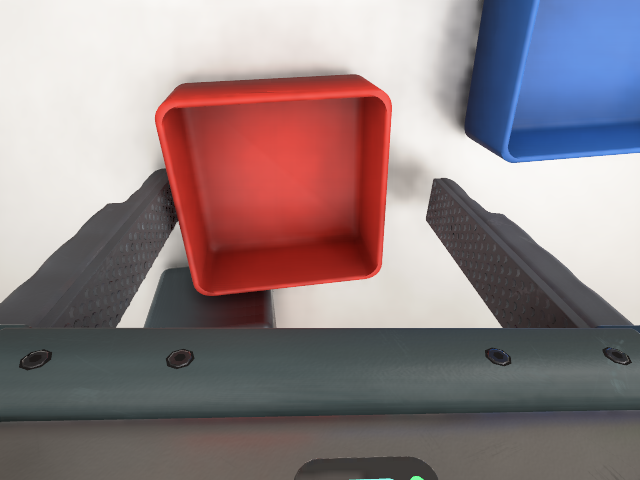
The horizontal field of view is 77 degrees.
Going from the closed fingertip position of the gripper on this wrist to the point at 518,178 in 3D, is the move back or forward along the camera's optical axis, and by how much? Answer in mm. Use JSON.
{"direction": "forward", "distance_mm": 21}

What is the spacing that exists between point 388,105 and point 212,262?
0.385 feet

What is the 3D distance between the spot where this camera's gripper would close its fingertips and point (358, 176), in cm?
2.8

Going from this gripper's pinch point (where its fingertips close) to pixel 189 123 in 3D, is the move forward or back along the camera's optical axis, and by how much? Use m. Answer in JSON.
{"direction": "back", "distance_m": 0.024}

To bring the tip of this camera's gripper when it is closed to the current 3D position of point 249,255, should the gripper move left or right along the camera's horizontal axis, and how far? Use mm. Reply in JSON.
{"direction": "left", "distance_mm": 32}

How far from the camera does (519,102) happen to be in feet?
0.66

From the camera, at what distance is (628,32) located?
0.19 m

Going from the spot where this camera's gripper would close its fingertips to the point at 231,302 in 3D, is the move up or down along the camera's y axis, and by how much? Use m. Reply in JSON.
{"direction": "down", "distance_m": 0.053}

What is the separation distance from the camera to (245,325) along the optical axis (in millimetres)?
180

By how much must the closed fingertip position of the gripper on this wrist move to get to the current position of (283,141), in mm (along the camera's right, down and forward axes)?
(-11, -25, -13)

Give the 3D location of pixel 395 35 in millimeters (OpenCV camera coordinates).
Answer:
(34, -92, 180)

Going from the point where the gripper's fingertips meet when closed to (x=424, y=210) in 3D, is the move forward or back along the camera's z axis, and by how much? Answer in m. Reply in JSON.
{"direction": "forward", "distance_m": 0.023}

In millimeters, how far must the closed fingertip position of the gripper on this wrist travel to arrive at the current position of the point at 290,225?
21

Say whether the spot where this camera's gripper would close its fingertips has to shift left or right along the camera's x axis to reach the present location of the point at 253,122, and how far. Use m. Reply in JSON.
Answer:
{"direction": "left", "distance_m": 0.025}

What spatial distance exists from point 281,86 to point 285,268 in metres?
0.09

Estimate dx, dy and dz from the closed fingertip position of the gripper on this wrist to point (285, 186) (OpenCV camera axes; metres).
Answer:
(-0.012, -0.005, -0.001)

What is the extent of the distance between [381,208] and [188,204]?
8.6 centimetres

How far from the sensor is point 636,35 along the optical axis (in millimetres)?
193

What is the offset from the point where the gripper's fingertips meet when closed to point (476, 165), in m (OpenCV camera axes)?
(0.092, -0.018, 0.013)

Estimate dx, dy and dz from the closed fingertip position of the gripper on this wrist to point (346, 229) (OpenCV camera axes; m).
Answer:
(0.021, 0.017, 0.018)
